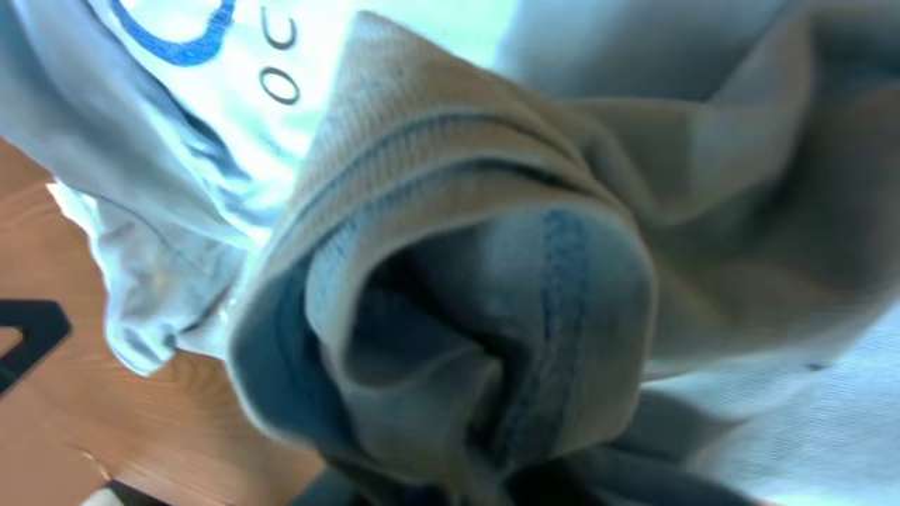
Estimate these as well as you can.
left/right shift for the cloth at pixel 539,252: right: 17 mm
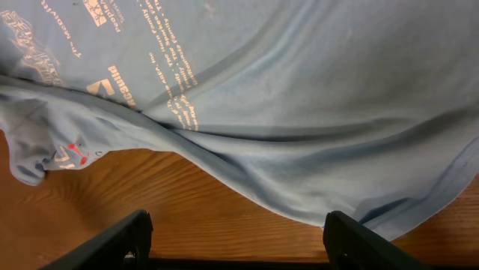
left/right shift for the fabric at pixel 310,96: right: 60 mm
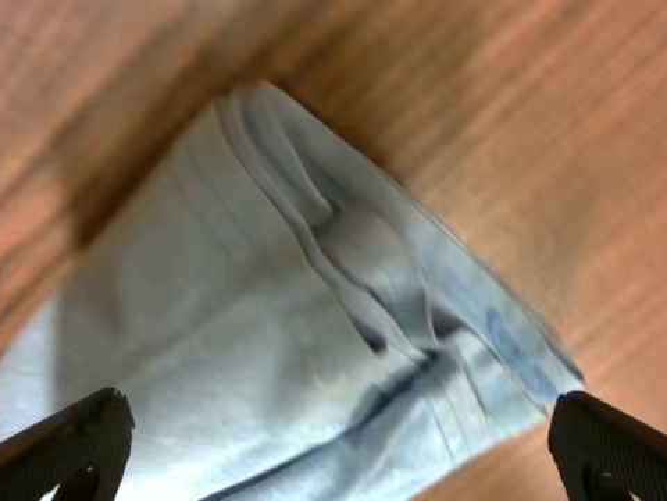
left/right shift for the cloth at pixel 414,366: right: 23 mm
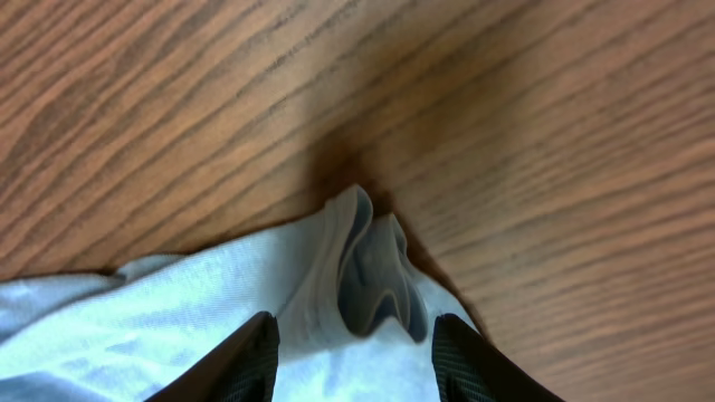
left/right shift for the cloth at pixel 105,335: left: 110 mm
